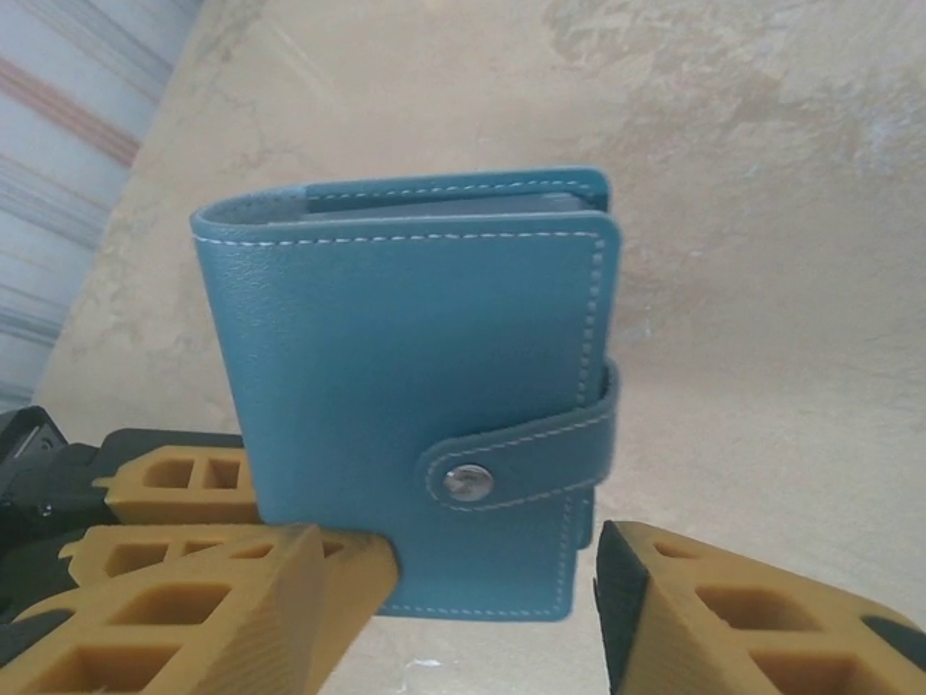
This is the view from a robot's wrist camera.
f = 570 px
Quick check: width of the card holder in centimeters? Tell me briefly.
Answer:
The width of the card holder is 7.5 cm.
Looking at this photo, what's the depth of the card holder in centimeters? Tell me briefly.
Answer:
Along the camera's viewing axis, the card holder is 10.0 cm out.
